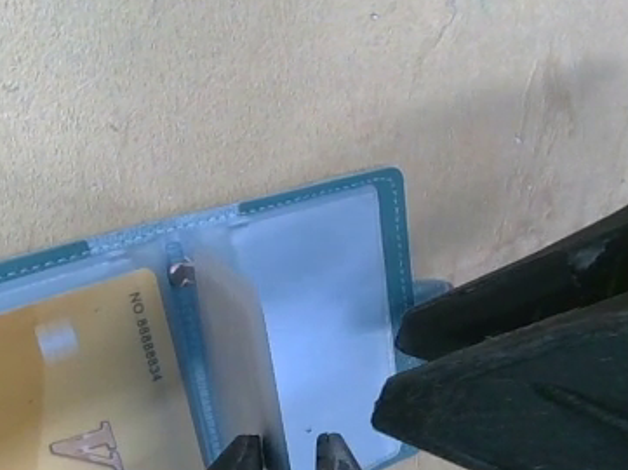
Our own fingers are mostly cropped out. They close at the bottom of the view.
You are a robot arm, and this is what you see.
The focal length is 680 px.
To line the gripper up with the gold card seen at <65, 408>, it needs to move 0.059m to the left.
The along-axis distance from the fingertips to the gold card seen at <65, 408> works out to 0.022m.
